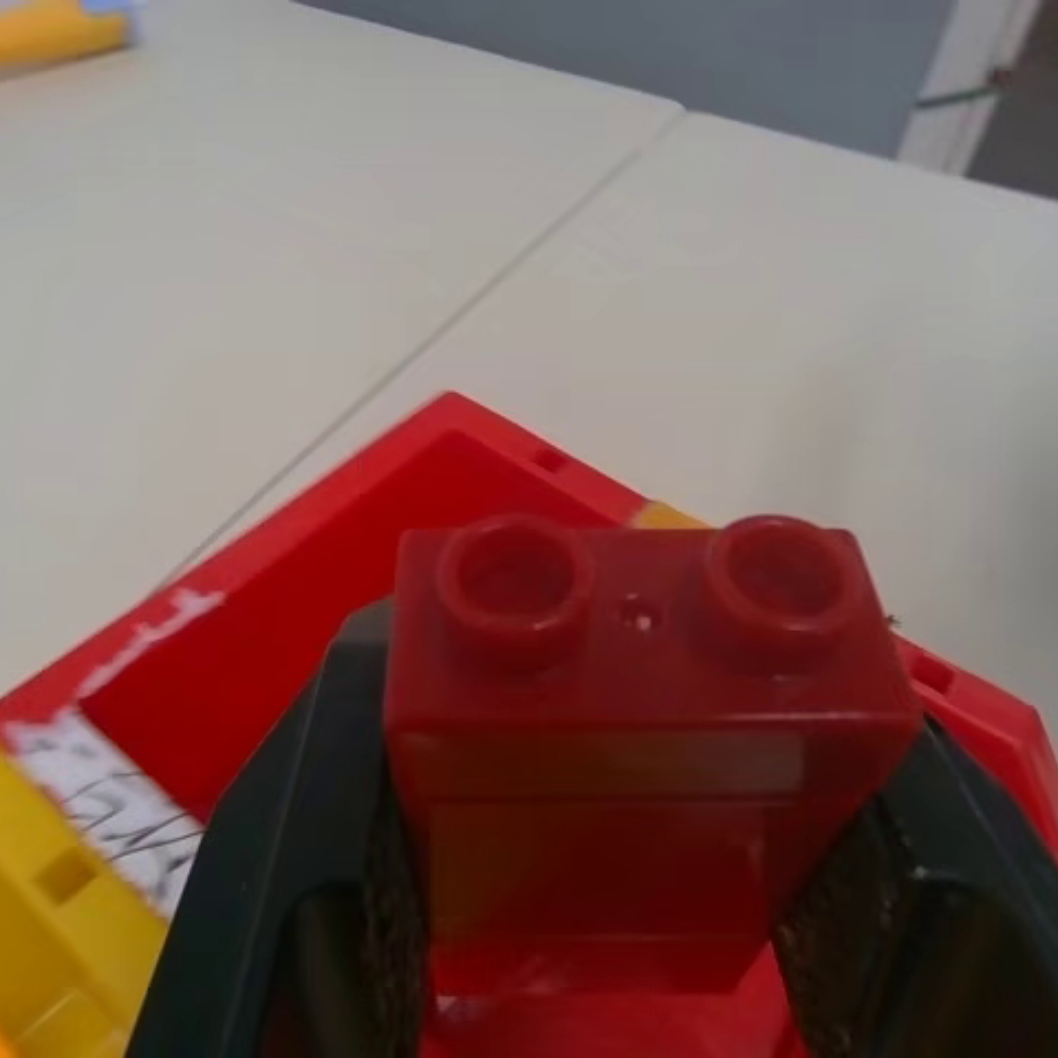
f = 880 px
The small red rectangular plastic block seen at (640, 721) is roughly 3.7 centimetres across.
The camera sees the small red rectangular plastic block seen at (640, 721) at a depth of 6.0 centimetres.
